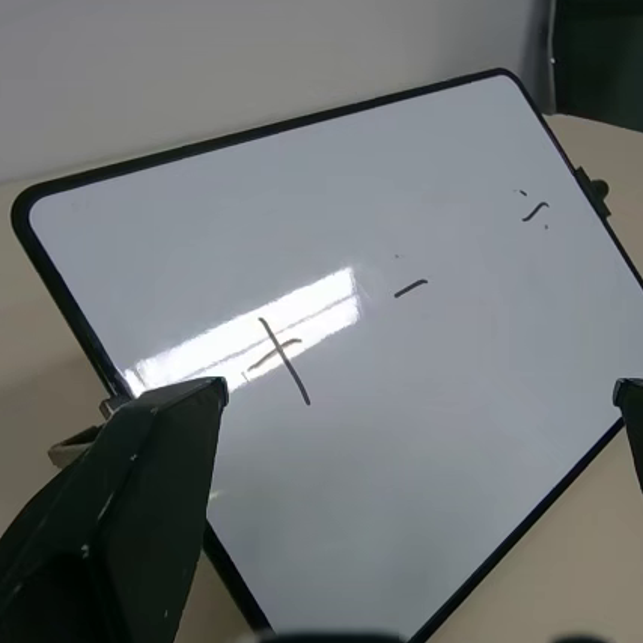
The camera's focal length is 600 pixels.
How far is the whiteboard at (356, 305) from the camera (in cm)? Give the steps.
Physical size: about 19.5 cm
Endpoints: (252, 132), (505, 550)
Size in the image = sqrt((505 - 252)^2 + (550 - 132)^2) = 489 px
Depth = focal length * physical size / size in the image = 600 * 19.5 / 489 = 23.9 cm
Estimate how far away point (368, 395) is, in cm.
22.7
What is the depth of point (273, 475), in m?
0.200
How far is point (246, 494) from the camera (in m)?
0.194
